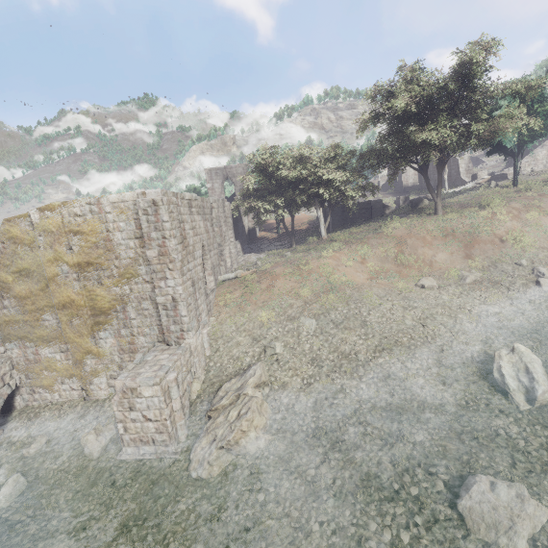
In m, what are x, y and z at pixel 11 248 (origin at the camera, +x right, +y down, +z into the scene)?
(-12.06, -1.17, 13.65)

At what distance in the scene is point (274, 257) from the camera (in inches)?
1080

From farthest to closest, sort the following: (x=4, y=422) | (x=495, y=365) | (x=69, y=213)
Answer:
(x=4, y=422), (x=69, y=213), (x=495, y=365)

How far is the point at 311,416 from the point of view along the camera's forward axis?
1189 centimetres

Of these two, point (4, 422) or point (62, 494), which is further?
point (4, 422)

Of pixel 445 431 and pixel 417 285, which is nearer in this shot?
pixel 445 431

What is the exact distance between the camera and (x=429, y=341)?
15.0m

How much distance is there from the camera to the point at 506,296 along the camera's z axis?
59.8 ft

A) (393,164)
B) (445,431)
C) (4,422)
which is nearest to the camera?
(445,431)

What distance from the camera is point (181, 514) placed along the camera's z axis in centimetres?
940

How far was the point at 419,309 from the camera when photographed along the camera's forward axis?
1772cm

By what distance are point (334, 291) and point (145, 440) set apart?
498 inches

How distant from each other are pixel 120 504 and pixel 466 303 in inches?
745

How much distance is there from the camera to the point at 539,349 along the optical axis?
13.9 m

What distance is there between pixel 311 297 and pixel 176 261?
28.9 feet

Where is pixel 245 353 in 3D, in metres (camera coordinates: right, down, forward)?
(-1.49, 4.09, 15.83)

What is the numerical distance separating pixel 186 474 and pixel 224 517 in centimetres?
215

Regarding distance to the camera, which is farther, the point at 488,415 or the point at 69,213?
the point at 69,213

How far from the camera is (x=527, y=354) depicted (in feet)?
41.1

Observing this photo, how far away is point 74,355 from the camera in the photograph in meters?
14.4

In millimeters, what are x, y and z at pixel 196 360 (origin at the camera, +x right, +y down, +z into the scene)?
(-3670, 4056, 14372)

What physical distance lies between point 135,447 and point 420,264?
66.2 feet

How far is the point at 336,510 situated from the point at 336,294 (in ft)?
38.8
